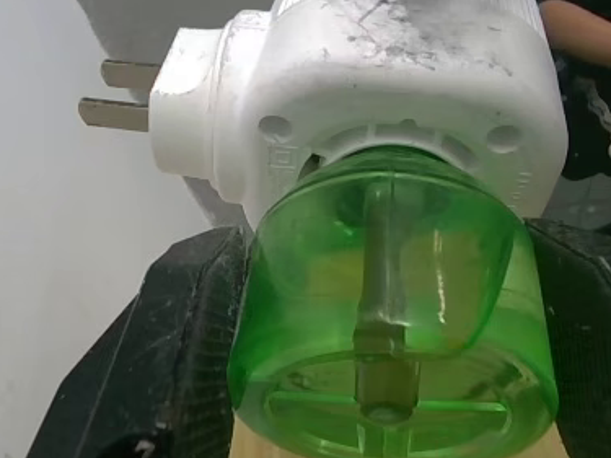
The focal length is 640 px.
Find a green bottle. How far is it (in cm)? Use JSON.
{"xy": [390, 347], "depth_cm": 7.1}
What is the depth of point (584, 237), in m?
0.084
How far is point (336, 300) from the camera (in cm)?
7.5
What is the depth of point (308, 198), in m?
0.084
